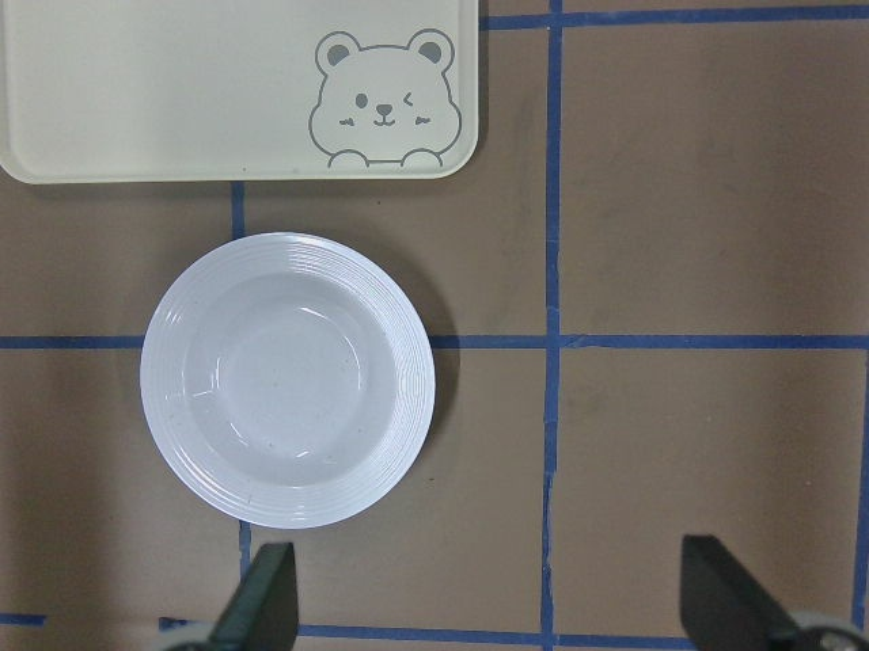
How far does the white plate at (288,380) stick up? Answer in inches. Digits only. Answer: 1.3
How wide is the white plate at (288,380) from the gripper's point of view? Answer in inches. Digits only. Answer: 8.7
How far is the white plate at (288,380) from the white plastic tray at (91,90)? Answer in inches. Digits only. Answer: 10.8
